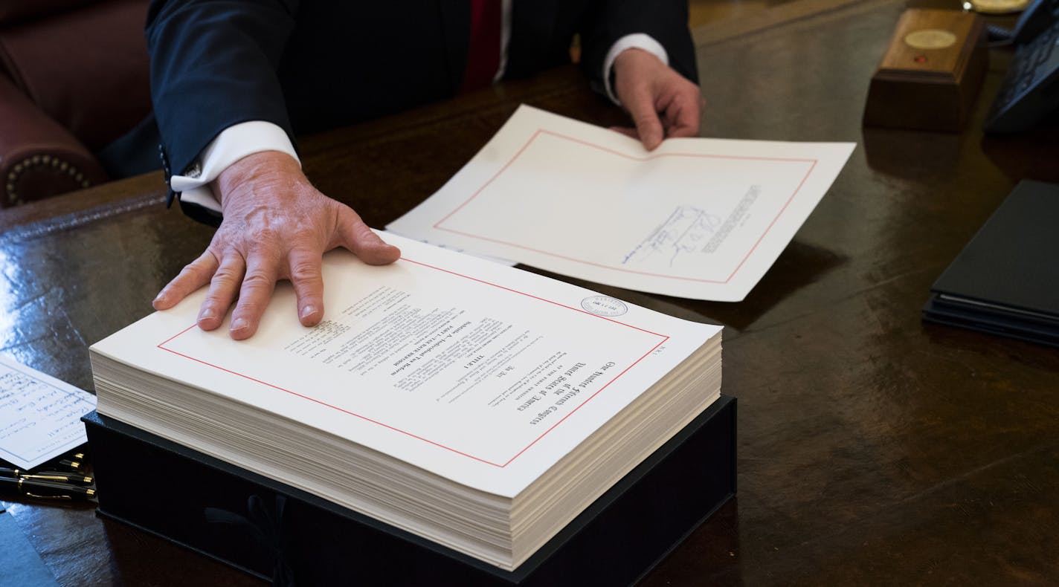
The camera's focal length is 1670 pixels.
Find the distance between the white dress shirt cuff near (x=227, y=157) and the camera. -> Approximately 135cm
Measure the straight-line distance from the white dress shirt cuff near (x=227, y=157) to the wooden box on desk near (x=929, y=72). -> Approximately 65cm
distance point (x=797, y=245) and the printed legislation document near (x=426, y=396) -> Approximately 48cm
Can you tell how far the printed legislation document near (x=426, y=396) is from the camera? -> Approximately 98cm
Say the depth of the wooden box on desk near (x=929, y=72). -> Approximately 155cm
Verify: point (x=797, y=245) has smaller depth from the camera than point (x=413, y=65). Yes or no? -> Yes
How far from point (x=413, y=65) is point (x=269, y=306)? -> Approximately 72cm
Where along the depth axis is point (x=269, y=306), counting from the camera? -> Approximately 111cm
